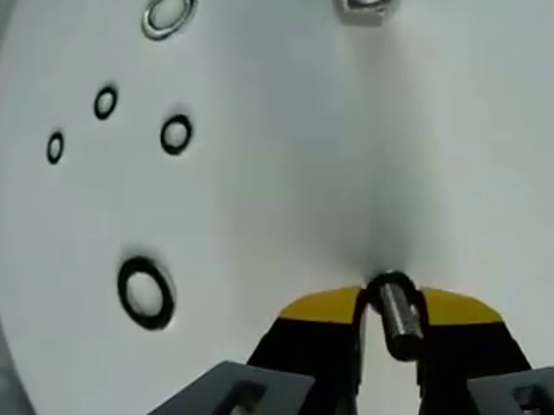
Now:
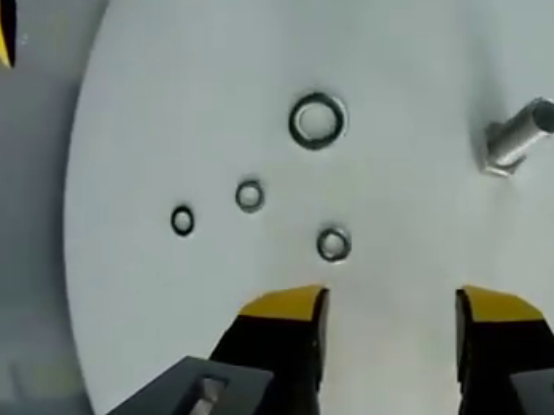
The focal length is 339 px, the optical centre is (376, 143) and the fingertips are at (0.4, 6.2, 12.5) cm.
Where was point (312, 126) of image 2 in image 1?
[165, 22]
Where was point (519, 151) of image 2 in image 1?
out of view
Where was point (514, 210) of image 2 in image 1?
[401, 63]
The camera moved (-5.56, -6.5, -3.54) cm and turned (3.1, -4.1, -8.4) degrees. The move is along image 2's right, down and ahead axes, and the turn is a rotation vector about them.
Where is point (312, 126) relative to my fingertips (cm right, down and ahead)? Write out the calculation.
In image 1: (165, 22)
Lens distortion: too large to triangulate
Estimated depth ≈ 19.4 cm
Right of the camera = (x - centre x) * depth / focal length = (312 - 376) * 19.4 / 339 = -3.7 cm
Down from the camera = (y - centre y) * depth / focal length = (126 - 143) * 19.4 / 339 = -1.0 cm
Offset = (right, down, depth) - fingertips = (-3.7, -1.0, 19.4) - (0.4, 6.2, 12.5) = (-4.1, -7.2, 6.9) cm
Between the fingers? no
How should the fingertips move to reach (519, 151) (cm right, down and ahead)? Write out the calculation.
In image 1: out of view, so can't triangulate
Estimated depth ≈ 15.8 cm
Right of the camera ≈ 7.1 cm
Down from the camera ≈ 0.4 cm
Offset = (right, down, depth) - fingertips = (7.1, 0.4, 15.8) - (0.4, 6.2, 12.5) = (6.7, -5.8, 3.3) cm
Between the fingers? no
